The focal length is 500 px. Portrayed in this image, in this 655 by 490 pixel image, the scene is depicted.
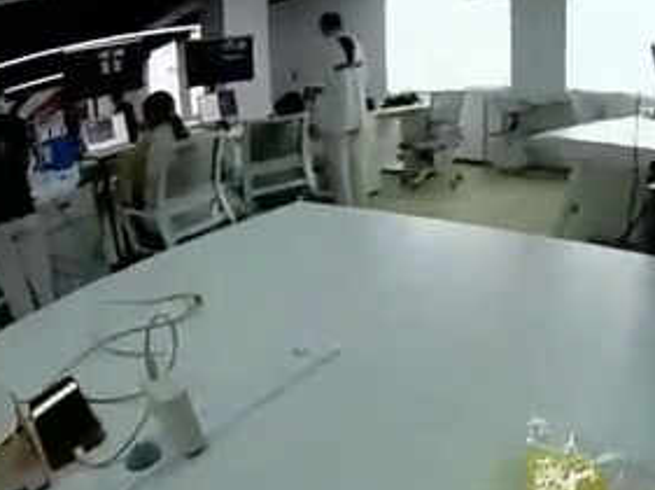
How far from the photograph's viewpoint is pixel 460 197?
406.0 centimetres

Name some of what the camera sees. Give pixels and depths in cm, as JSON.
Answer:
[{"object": "small white bottle", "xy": [173, 416], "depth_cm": 39.9}]

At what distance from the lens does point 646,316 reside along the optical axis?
1.627ft

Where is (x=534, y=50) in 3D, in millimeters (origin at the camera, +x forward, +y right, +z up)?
(4398, 1937, 2033)

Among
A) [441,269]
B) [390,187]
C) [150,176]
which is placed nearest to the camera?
[441,269]

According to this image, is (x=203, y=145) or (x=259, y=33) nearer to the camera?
(x=203, y=145)

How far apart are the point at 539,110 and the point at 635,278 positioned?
434.0 cm

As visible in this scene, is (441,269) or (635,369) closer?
(635,369)

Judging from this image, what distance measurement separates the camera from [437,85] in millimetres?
5301

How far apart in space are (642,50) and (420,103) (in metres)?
2.292

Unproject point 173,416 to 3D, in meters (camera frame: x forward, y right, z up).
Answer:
(0.399, -0.142, -0.139)

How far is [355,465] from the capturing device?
1.207 ft

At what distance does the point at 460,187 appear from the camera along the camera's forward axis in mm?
4397

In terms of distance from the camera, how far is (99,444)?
441mm

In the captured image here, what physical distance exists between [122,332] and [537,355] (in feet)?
1.882

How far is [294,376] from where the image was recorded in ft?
1.661

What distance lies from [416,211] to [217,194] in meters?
1.714

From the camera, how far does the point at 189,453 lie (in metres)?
0.409
